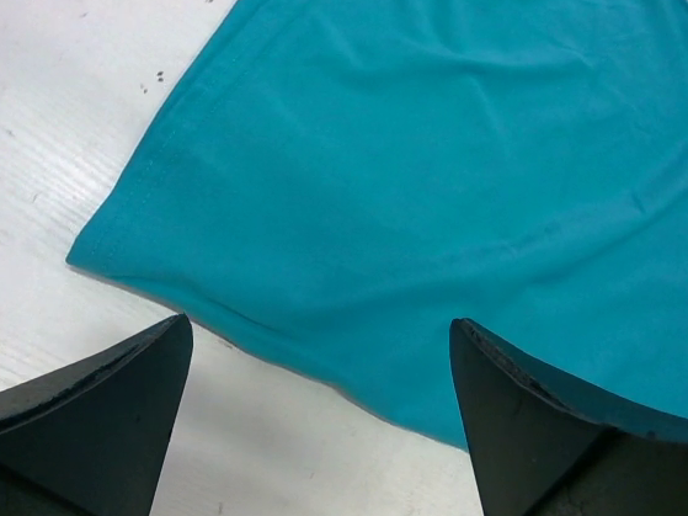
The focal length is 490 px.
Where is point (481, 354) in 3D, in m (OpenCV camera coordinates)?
(0.033, 0.023, 0.116)

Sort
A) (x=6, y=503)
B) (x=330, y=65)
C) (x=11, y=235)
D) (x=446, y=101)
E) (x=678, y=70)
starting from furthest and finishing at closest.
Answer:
(x=678, y=70)
(x=446, y=101)
(x=330, y=65)
(x=11, y=235)
(x=6, y=503)

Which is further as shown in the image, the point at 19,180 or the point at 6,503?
the point at 19,180

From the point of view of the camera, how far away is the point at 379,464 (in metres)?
0.266

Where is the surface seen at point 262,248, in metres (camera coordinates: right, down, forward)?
(-0.042, -0.005, 0.249)

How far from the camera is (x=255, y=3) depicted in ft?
0.863

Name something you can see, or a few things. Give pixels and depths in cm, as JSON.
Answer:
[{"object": "hem", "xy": [267, 326], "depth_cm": 24.6}]

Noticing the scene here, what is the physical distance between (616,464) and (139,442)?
9.7 cm

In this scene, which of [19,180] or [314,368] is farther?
[314,368]

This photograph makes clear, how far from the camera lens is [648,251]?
37.1cm

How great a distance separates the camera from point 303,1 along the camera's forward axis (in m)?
0.274

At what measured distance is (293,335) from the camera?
0.251 metres

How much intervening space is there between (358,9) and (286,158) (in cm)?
10.6

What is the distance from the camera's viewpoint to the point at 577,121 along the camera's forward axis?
1.158 ft

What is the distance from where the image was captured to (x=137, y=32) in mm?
237

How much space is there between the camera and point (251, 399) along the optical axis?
0.241m

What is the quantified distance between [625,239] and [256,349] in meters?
0.287

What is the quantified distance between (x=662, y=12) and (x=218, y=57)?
377 millimetres
